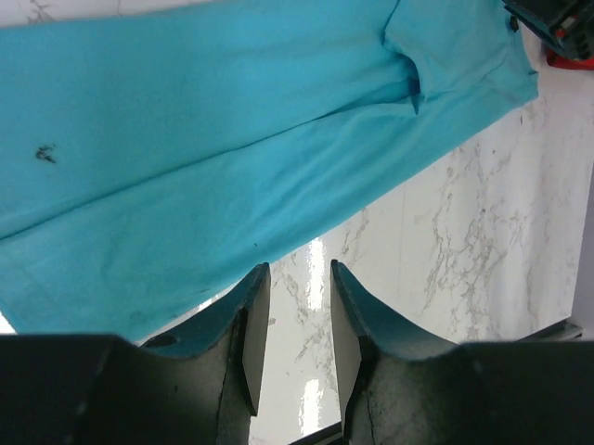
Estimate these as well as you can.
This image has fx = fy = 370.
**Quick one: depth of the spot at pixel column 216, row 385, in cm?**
6.1 centimetres

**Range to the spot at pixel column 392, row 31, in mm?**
351 millimetres

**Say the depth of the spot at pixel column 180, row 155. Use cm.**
27.2 centimetres

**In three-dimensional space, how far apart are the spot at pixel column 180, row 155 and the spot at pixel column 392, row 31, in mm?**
238 millimetres

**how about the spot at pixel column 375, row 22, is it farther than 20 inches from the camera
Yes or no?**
no

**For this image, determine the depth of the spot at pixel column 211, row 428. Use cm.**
6.6 centimetres

